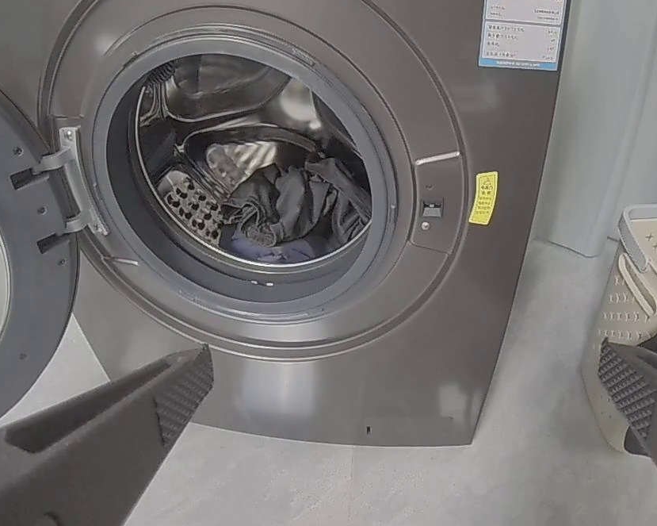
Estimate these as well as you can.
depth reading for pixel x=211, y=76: 62.9 centimeters
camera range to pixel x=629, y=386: 8.6 centimeters
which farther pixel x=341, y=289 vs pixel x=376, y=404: Pixel x=376, y=404
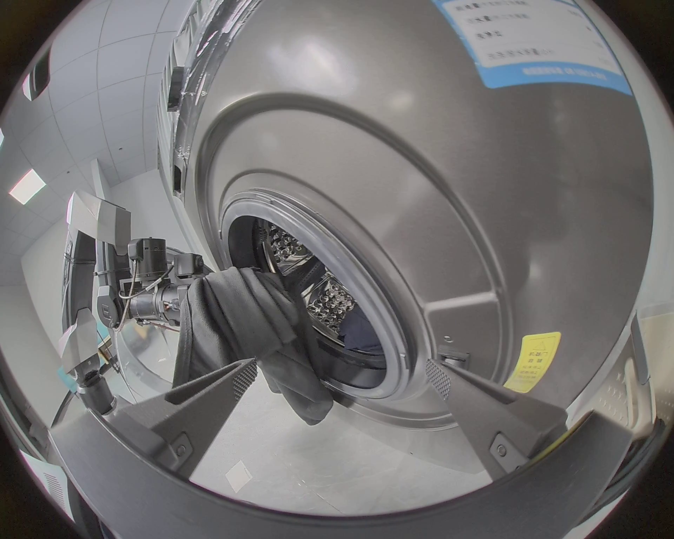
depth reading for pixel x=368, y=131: 6.2 centimeters
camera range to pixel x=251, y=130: 10.1 centimeters
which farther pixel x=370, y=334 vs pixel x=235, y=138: Pixel x=370, y=334
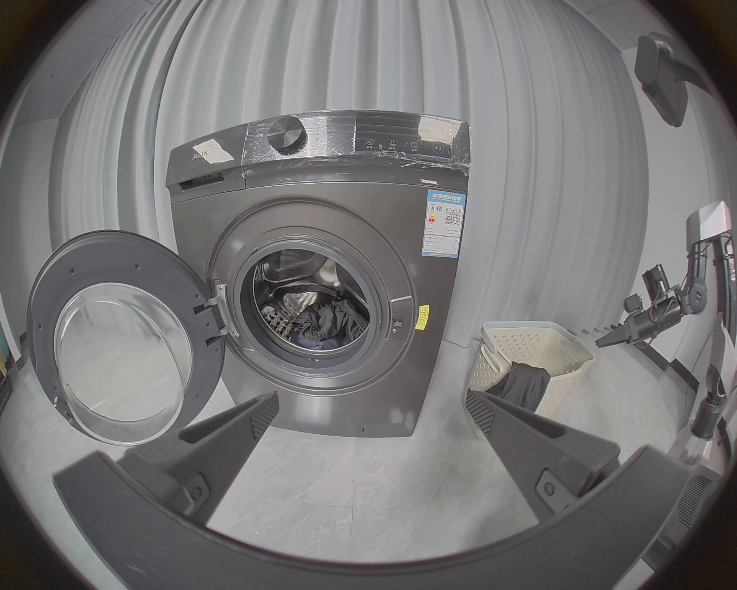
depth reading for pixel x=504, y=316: 93.9 centimeters
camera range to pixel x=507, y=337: 63.5 centimeters
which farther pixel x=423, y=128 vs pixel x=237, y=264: Pixel x=237, y=264
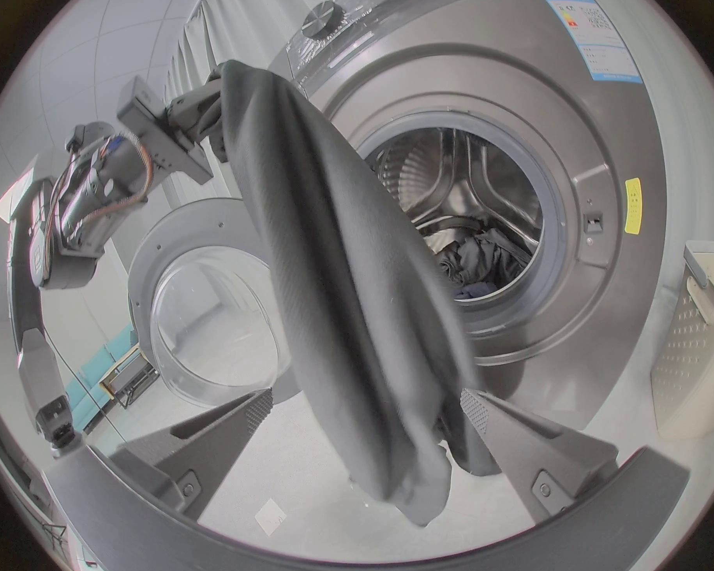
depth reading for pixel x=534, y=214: 34.9 centimeters
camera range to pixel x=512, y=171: 33.8 centimeters
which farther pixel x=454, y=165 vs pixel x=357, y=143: Pixel x=454, y=165
